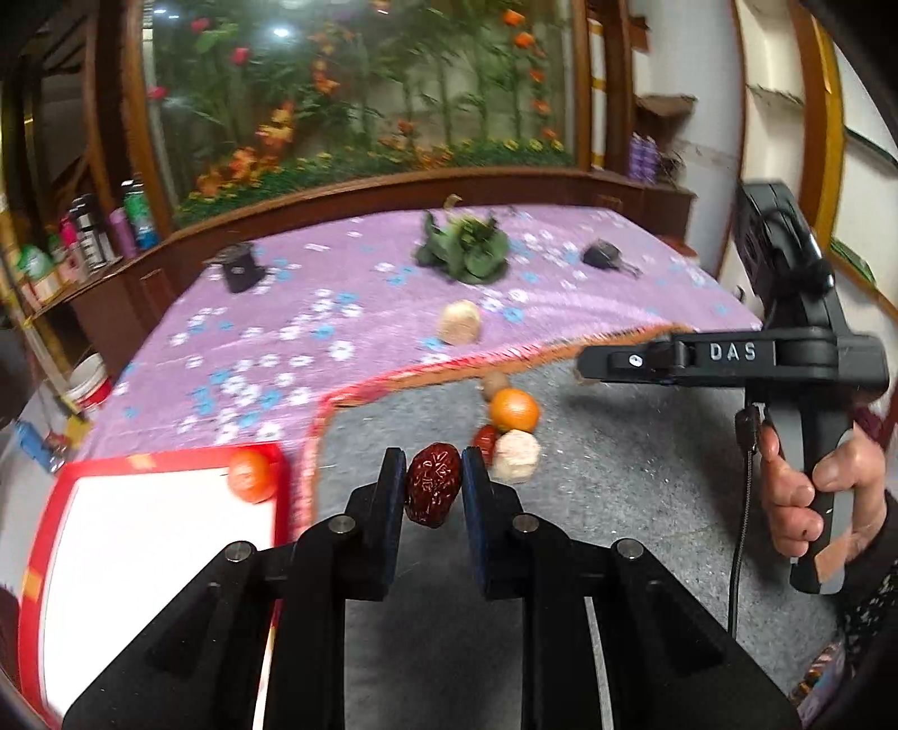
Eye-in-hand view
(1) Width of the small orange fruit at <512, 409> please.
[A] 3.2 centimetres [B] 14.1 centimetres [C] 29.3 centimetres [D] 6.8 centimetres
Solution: A
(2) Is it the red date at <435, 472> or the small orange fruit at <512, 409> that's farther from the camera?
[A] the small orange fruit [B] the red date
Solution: A
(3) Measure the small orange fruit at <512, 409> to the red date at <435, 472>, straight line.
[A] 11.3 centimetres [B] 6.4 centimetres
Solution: A
